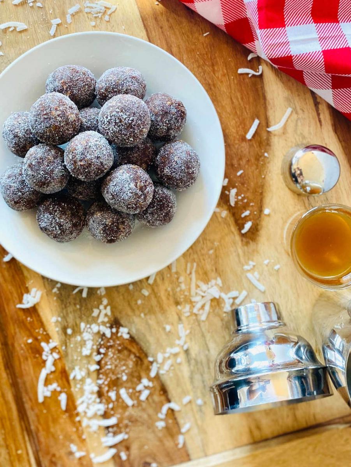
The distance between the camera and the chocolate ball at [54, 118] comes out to 40.6 cm.
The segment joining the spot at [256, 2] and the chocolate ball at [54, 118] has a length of 17.8 cm.
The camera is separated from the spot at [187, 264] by 49.2 cm.
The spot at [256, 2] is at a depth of 46.3 cm.
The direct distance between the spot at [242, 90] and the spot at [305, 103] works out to 5.2 cm.
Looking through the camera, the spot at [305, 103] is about 49.7 cm away.
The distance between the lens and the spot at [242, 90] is 49.2 cm.
